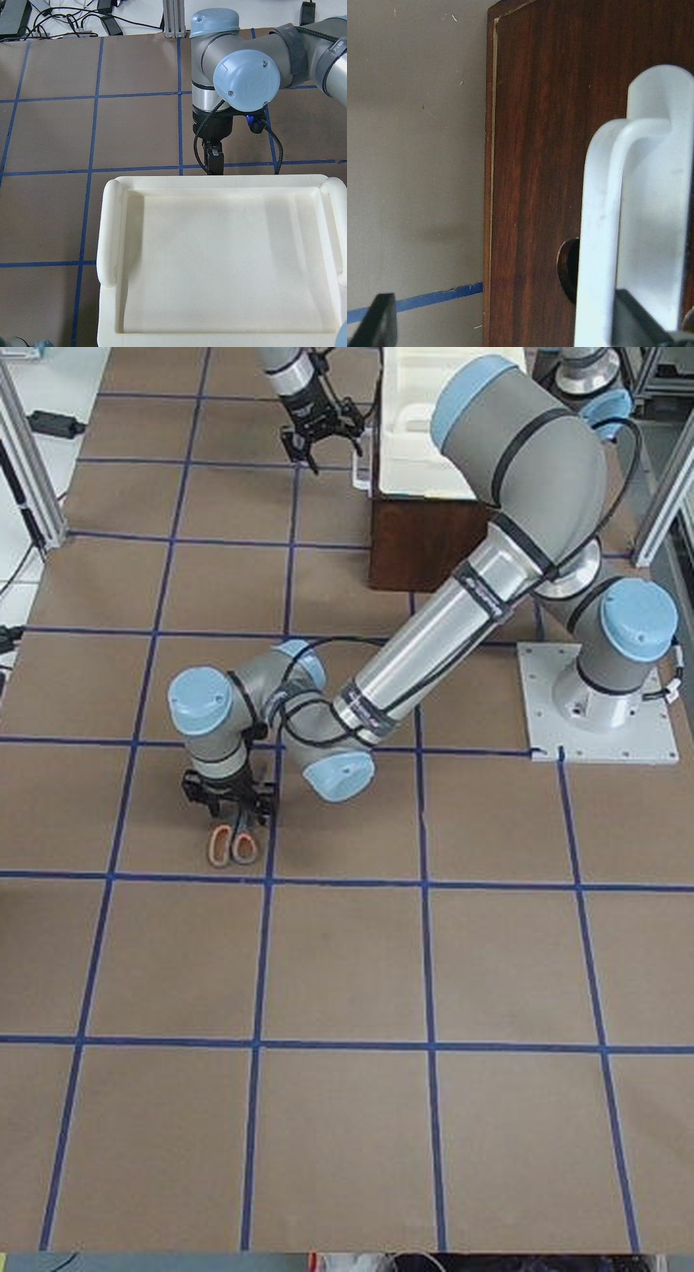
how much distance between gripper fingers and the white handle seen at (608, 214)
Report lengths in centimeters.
6.5
